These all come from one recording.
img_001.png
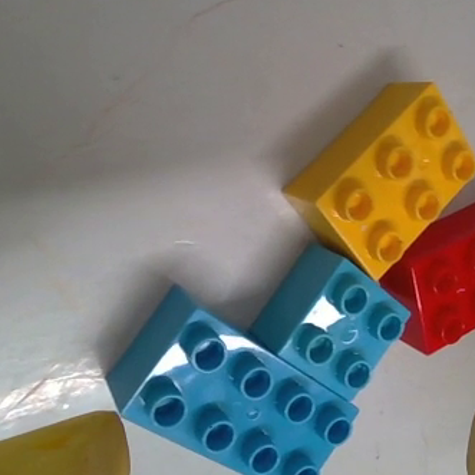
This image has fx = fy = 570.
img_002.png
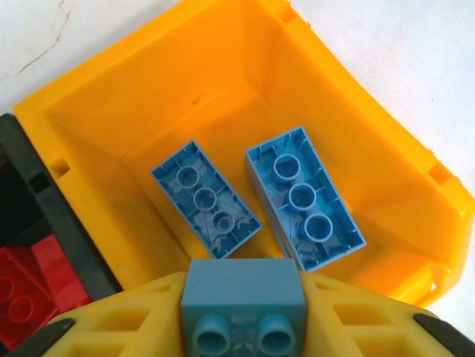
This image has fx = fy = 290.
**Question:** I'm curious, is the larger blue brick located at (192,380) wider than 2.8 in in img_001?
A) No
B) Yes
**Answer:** A

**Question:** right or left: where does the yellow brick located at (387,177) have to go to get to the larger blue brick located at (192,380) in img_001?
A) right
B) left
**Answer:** B

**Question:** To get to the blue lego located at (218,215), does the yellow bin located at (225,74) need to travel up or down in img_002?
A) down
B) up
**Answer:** A

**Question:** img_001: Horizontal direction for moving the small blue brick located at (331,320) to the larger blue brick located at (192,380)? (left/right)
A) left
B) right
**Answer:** A

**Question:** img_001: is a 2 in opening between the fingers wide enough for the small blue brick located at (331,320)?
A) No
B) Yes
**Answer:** B

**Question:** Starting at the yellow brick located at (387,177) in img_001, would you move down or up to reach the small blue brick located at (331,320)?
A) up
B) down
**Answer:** B

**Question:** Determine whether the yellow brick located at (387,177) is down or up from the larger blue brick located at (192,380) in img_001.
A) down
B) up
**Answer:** B

